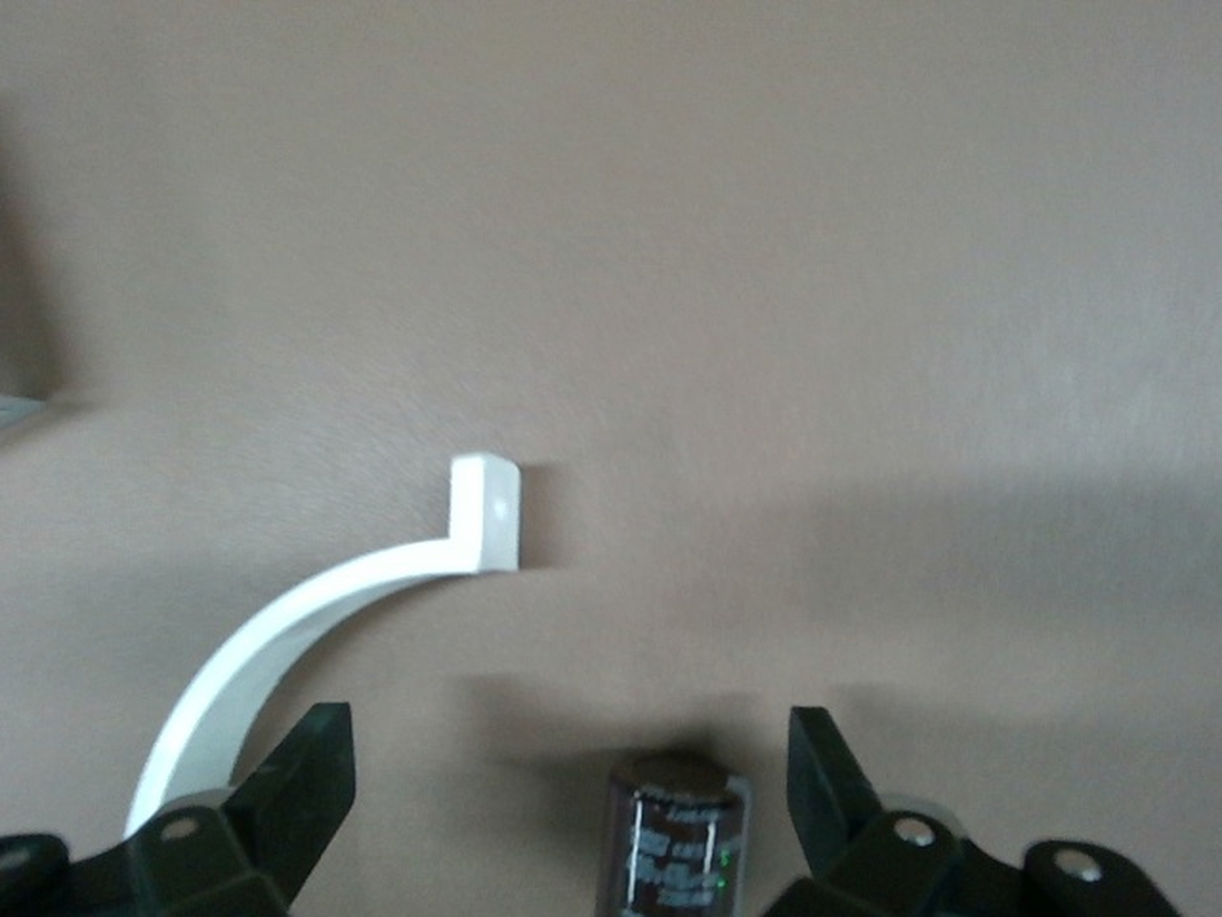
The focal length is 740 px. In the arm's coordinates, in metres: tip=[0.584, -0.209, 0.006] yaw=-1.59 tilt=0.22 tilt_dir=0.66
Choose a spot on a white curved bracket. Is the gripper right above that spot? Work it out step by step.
White curved bracket: pixel (193, 755)
Going straight down, the gripper lands at: (581, 731)
Gap right in the picture ≈ -0.088 m
Gap up in the picture ≈ -0.002 m
Picture right, in the arm's axes = (cos(yaw), sin(yaw)) = (cos(-1.59), sin(-1.59)) = (-0.019, -1.000)
Picture up, in the arm's axes = (-sin(yaw), cos(yaw)) = (1.000, -0.019)
Move = gap right * picture right + gap up * picture up = -0.088 * (-0.019, -1.000) + (-0.002) * (1.000, -0.019) = (0.000, 0.088) m
Goal = tip + move = (0.584, -0.209) + (0.000, 0.088) = (0.584, -0.121) m
Distance to move = sqrt(0.000^2 + 0.088^2) = 0.088 m
Lined up (within 0.02 m)? 0.088 >= 0.02, so no
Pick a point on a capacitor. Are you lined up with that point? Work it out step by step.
Capacitor: pixel (676, 807)
Going straight down, the gripper lands at: (581, 731)
Gap right in the picture ≈ 0.024 m
Gap up in the picture ≈ -0.008 m
Picture right, in the arm's axes = (cos(yaw), sin(yaw)) = (cos(-1.59), sin(-1.59)) = (-0.019, -1.000)
Picture up, in the arm's axes = (-sin(yaw), cos(yaw)) = (1.000, -0.019)
Move = gap right * picture right + gap up * picture up = 0.024 * (-0.019, -1.000) + (-0.008) * (1.000, -0.019) = (-0.008, -0.024) m
Goal = tip + move = (0.584, -0.209) + (-0.008, -0.024) = (0.576, -0.233) m
Distance to move = sqrt((-0.008)^2 + (-0.024)^2) = 0.025 m
Lined up (within 0.02 m)? 0.025 >= 0.02, so no
